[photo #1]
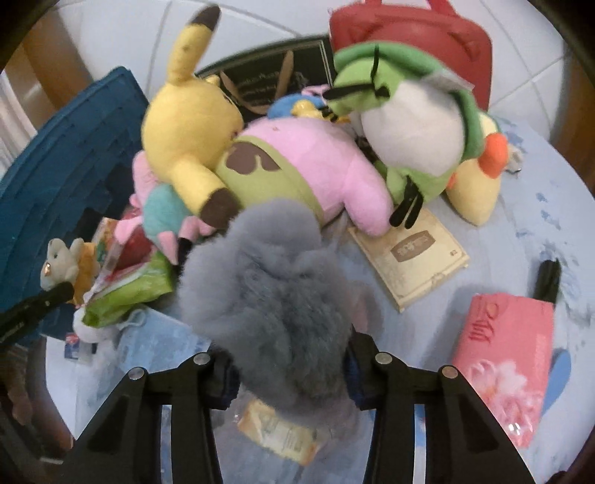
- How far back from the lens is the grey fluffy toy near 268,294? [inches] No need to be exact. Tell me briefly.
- The camera is 3 in from the grey fluffy toy near 268,294.
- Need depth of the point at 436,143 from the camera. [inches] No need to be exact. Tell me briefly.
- 5 in.
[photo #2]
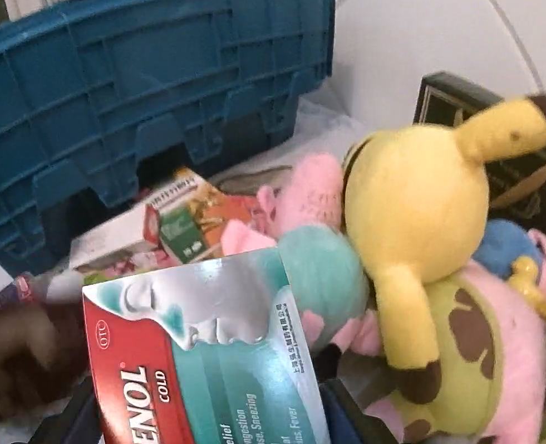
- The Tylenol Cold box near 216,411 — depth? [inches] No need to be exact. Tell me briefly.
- 3 in or so.
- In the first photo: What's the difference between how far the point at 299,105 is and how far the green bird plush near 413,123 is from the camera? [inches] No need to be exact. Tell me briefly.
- The point at 299,105 sits 6 in further back.
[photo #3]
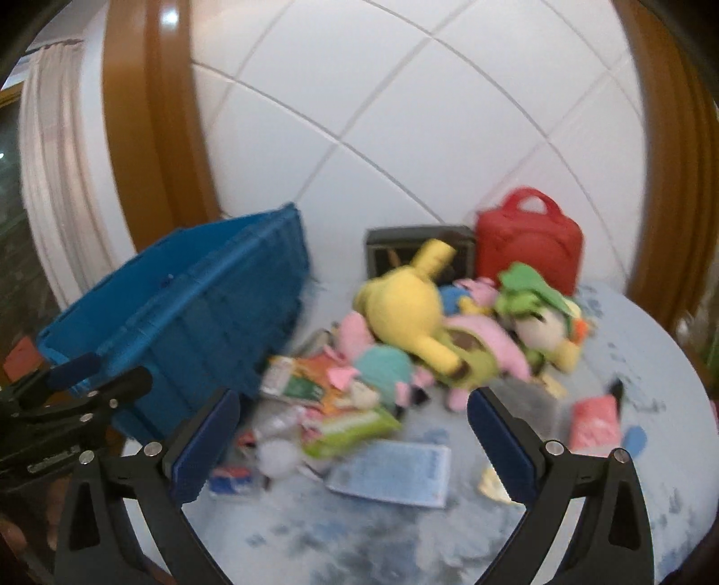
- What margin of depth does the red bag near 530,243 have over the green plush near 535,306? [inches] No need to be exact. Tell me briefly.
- Roughly 6 in.
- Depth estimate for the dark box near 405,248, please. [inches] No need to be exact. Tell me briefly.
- Roughly 26 in from the viewpoint.
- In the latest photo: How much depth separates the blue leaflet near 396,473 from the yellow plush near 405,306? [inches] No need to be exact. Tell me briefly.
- Just about 3 in.
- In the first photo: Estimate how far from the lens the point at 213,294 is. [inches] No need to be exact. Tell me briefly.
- Its depth is about 3 in.
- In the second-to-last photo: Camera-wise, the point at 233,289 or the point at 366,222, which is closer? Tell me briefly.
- The point at 233,289 is nearer the lens.
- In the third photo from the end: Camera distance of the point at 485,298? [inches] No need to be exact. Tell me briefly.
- Approximately 5 in.
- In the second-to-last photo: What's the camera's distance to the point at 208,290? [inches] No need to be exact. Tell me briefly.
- The depth is 4 in.
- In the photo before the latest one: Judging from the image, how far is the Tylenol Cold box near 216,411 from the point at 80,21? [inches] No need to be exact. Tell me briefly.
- It's about 12 in.
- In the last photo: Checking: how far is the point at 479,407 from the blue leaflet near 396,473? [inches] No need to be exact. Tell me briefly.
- That's roughly 12 in.
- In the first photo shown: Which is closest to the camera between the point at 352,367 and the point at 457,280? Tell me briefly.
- The point at 352,367 is in front.
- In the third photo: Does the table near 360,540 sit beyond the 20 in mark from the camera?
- no
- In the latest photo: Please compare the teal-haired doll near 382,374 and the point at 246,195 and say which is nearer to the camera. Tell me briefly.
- That would be the teal-haired doll near 382,374.
